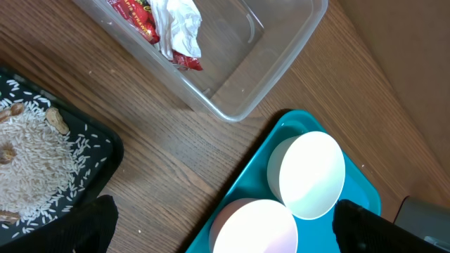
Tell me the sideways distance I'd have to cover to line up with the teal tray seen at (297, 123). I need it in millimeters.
Best guess: 110 millimeters right.
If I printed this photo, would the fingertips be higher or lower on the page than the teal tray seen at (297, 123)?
In the photo, the fingertips appear lower than the teal tray seen at (297, 123).
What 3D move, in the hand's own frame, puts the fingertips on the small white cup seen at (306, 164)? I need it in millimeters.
You'd move 122 millimeters right, 129 millimeters down and 214 millimeters forward.
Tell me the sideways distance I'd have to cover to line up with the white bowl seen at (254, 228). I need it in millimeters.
Best guess: 37 millimeters right.
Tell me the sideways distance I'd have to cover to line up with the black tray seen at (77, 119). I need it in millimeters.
Best guess: 148 millimeters left.
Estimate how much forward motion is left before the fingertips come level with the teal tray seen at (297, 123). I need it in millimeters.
That'd be 246 millimeters.
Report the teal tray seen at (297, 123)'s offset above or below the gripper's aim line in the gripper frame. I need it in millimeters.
For the arm to point straight at the teal tray seen at (297, 123), its up/down shift in the tool frame is 77 millimeters down.
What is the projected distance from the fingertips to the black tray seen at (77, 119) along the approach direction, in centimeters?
13.7 centimeters in the pointing direction.
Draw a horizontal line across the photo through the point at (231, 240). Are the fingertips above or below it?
In the photo, the fingertips are above the point at (231, 240).
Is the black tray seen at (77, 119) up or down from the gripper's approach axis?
In the gripper's own frame, the vertical direction toward the black tray seen at (77, 119) is down.
